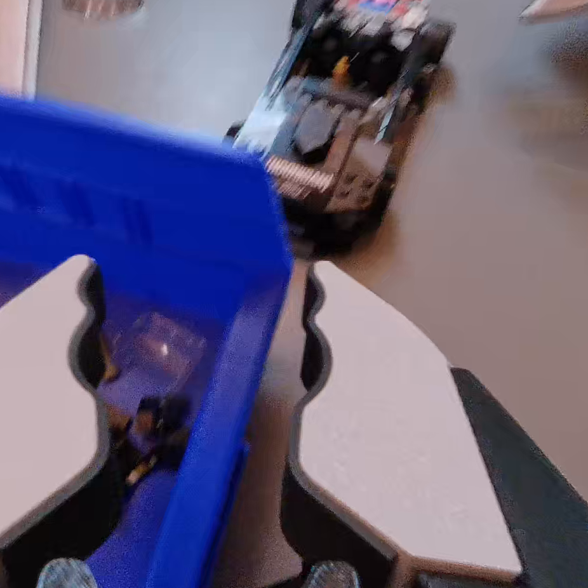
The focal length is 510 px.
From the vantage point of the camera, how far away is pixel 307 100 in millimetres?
242

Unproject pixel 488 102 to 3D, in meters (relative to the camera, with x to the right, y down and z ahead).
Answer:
(0.095, -0.098, 0.285)

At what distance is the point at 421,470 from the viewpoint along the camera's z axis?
0.076m

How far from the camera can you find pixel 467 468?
3.06 inches

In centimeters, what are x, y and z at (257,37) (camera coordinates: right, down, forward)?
(-2.3, -14.5, 29.2)

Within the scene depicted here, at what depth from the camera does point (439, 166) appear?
0.877 ft

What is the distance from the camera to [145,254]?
0.192m

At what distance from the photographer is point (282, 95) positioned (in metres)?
0.242

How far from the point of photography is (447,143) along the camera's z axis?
273mm

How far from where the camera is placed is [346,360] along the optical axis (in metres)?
0.096

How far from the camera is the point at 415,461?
7.7cm
